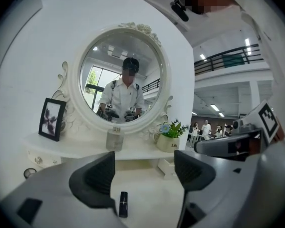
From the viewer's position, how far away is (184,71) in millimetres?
582

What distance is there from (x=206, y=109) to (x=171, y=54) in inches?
209.72

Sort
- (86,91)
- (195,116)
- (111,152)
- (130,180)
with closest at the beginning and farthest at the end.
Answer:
1. (111,152)
2. (130,180)
3. (86,91)
4. (195,116)

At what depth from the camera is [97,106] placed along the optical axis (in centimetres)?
32.2

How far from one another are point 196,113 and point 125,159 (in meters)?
5.52

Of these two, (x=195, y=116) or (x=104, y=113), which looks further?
(x=195, y=116)

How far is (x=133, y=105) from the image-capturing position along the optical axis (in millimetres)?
399

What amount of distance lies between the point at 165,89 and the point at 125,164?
0.46m

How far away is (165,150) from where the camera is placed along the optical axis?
34.4cm

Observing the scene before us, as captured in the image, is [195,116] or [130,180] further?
[195,116]

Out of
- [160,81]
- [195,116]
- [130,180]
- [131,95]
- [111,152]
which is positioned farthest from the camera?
[195,116]

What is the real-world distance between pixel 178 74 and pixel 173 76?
0.07 m

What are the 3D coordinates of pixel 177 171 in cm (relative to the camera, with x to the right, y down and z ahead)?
(4.0, 6.6, 6.9)

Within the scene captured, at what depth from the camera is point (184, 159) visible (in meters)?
0.06

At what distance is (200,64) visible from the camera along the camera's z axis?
2251 millimetres

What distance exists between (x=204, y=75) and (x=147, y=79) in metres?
2.79

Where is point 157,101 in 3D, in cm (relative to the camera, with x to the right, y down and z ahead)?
(8.7, -7.3, 43.0)

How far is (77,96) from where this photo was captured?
24.4cm

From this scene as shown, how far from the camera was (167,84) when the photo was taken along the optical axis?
44.0 centimetres

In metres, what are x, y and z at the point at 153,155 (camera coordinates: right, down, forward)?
(0.047, 0.179, 0.303)

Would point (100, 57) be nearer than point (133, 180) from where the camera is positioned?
No

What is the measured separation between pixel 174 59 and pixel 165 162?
718mm

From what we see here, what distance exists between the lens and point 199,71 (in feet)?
7.58
